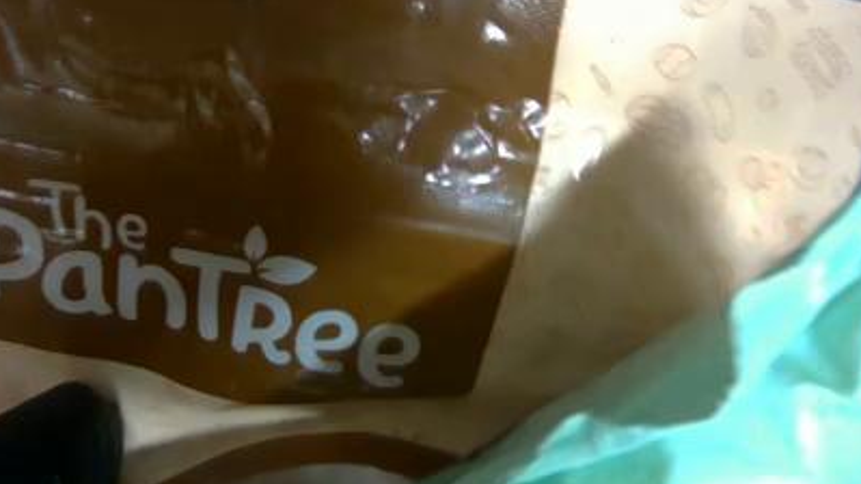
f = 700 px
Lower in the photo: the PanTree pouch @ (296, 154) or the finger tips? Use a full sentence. In the photo, the finger tips appear lower than the PanTree pouch @ (296, 154).
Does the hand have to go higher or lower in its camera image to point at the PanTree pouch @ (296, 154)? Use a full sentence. In image space, the end effector points at the PanTree pouch @ (296, 154) after moving up.
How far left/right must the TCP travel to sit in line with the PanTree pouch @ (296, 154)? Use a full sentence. The left-right offset of the PanTree pouch @ (296, 154) with respect to the end effector is 1.6 cm to the left.
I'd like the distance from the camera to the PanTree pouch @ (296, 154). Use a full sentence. From the viewpoint of this photo, the PanTree pouch @ (296, 154) is 8.3 cm away.
